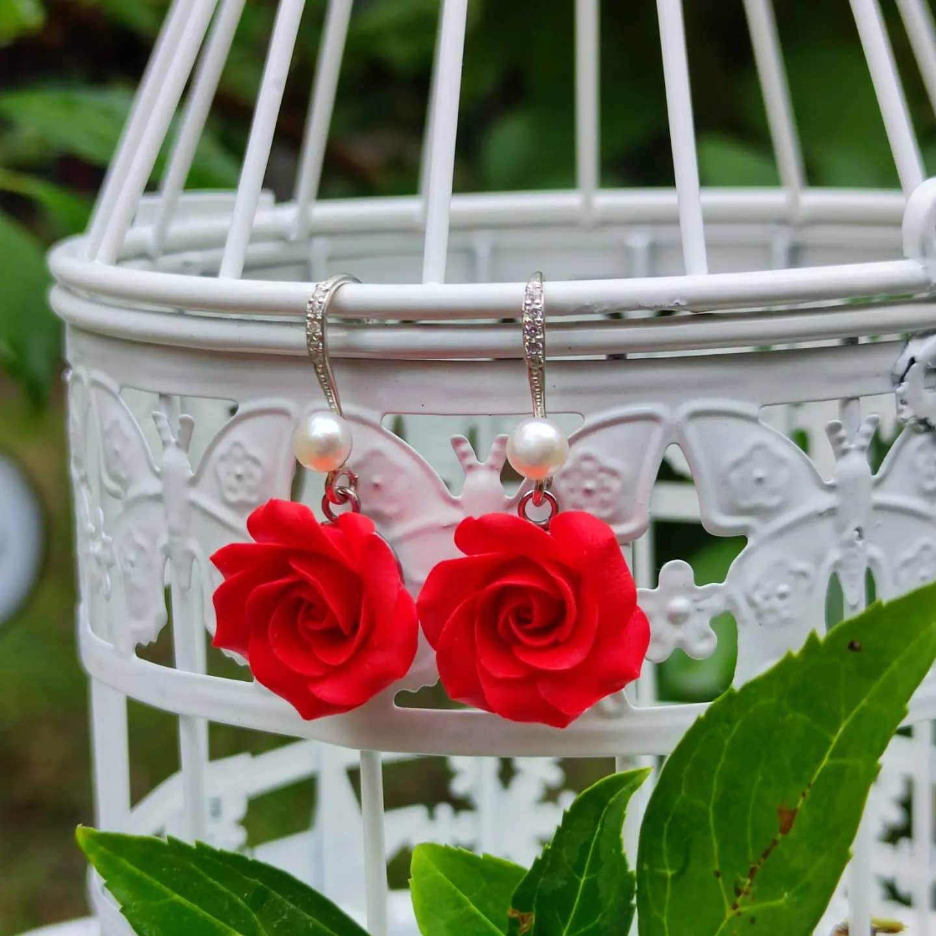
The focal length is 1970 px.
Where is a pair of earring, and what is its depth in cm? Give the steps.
Location: (467, 606)
Endpoints: (216, 554), (643, 614)
Apparent size = √((643 - 216)² + (614 - 554)²) = 431 px
True size ≈ 4.4 cm
Distance = focal length × true size / apparent size = 1970 × 4.4 / 431 = 20.1 cm
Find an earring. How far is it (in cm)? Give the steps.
Location: (536, 588)
Endpoints: (536, 273), (536, 719)
Apparent size = 719 - 273 = 446 px
True size ≈ 4.5 cm
Distance = focal length × true size / apparent size = 1970 × 4.5 / 446 = 19.9 cm
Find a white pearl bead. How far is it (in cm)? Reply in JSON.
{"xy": [537, 448], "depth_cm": 19.9}
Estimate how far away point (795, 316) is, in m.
0.206
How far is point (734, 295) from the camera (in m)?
0.201
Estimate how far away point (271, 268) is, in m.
0.294
